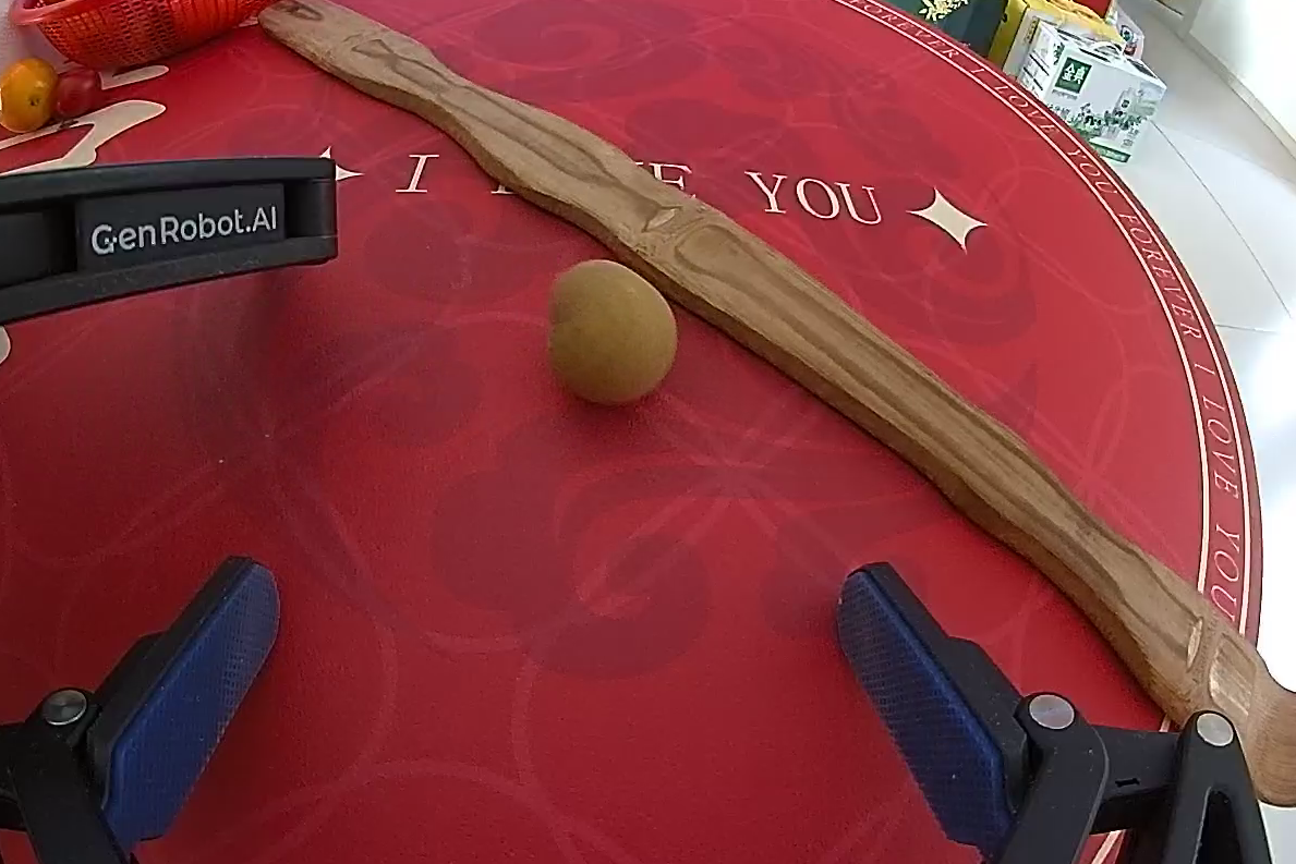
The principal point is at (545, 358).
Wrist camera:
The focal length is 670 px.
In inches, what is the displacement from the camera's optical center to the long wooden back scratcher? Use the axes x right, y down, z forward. (1.4, -0.9, 5.8)
